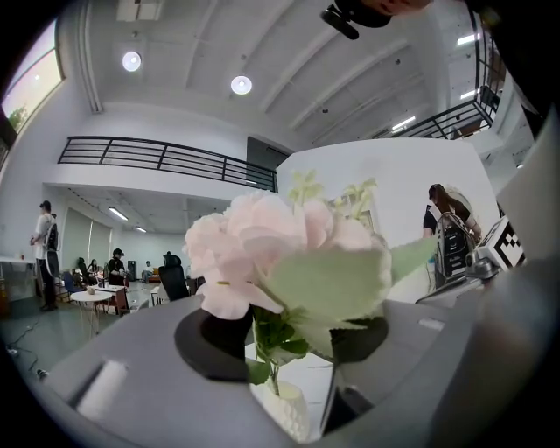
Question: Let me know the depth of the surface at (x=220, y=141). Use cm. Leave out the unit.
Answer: 349.1

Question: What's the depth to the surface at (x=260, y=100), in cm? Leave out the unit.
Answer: 426.2

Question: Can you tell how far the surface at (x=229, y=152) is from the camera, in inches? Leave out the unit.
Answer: 142.8

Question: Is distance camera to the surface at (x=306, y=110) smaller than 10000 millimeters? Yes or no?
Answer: Yes.

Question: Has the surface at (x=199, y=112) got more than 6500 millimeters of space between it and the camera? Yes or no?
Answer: No.

